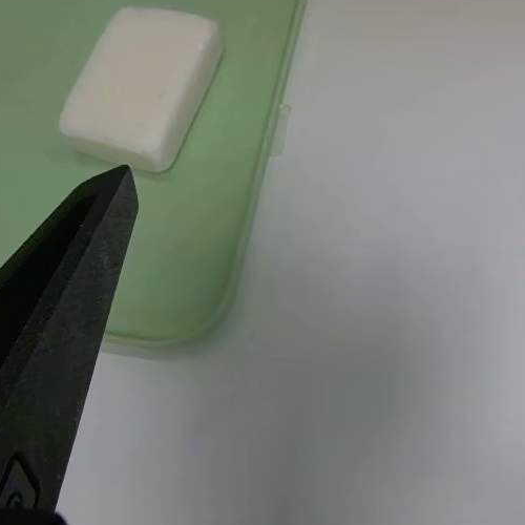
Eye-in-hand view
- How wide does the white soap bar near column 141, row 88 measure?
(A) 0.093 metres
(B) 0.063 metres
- (B) 0.063 metres
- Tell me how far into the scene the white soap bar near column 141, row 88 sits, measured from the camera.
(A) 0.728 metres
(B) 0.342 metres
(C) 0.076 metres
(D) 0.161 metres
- (B) 0.342 metres
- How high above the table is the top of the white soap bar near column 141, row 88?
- 0.030 metres
